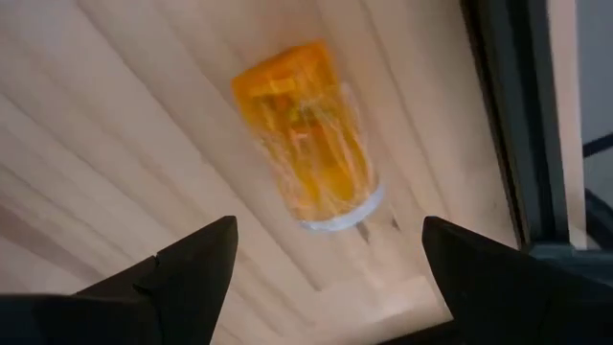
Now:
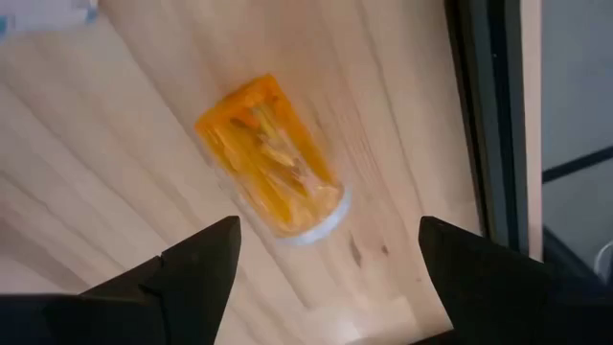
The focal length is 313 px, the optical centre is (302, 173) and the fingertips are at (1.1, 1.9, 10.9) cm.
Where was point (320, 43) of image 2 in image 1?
out of view
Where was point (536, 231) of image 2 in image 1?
[577, 199]
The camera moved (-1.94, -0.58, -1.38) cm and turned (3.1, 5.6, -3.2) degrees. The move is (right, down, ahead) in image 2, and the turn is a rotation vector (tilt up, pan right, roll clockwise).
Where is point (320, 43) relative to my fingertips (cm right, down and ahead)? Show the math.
Same point in image 1: out of view, so can't triangulate
Depth by eye ≈ 13.9 cm
Right of the camera = (x − centre x) × depth / focal length = (320 − 302) × 13.9 / 313 = 0.8 cm
Down from the camera = (y − centre y) × depth / focal length = (43 − 173) × 13.9 / 313 = -5.8 cm
Offset = (right, down, depth) − fingertips = (0.8, -5.8, 13.9) − (1.1, 1.9, 10.9) = (-0.3, -7.7, 3.0) cm
If I closed now, would that point be between the fingertips? no
